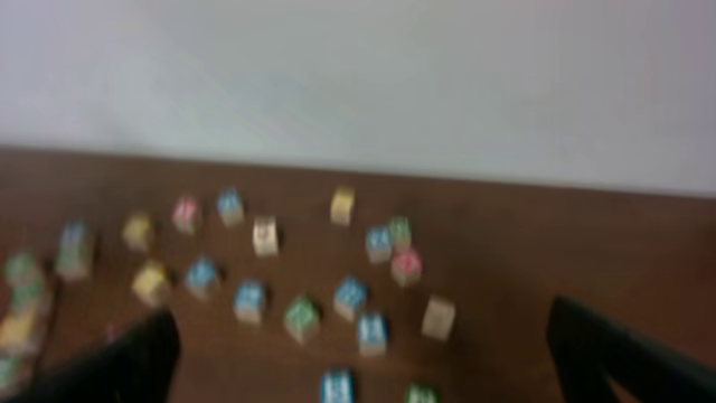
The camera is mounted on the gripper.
How long would a straight line from the surface at (x=486, y=74) to the surface at (x=616, y=271) be?
About 13.2 inches.
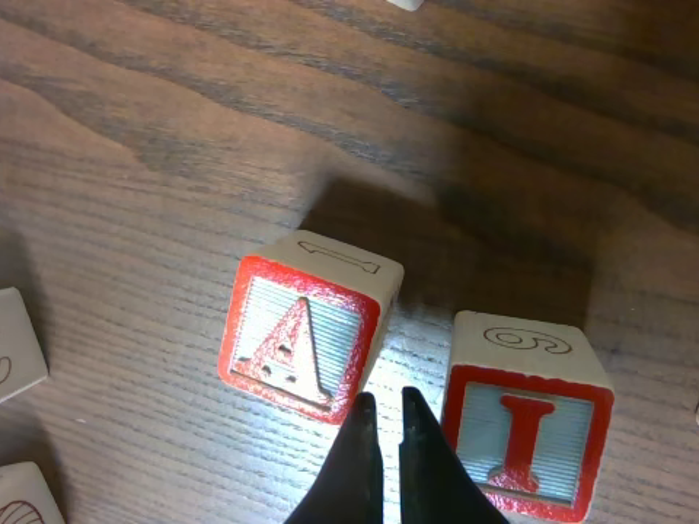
How long would a straight line from the surface at (x=294, y=258) to the surface at (x=34, y=213) be?
About 3.6 inches.
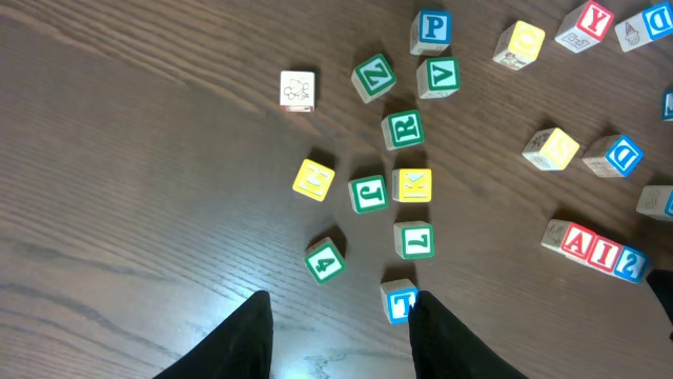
How long would a straight line from the surface at (x=198, y=193) to the surface at (x=566, y=307) be?
About 15.6 inches.
